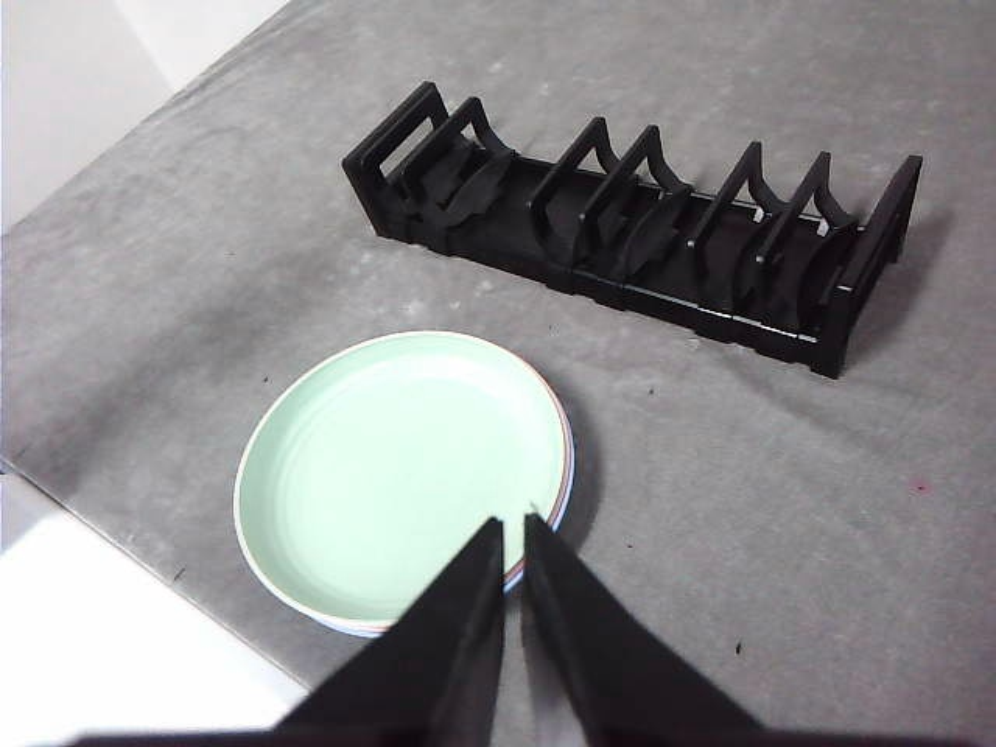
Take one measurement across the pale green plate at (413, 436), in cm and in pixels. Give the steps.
Physical span ≈ 21.0 cm
Edge pixels: (239, 536), (565, 418)
Span in pixels = sqrt((565 - 239)^2 + (536 - 418)^2) = 347 px
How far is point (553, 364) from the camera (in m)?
0.49
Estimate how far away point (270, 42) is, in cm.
95.3
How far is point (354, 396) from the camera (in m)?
0.49
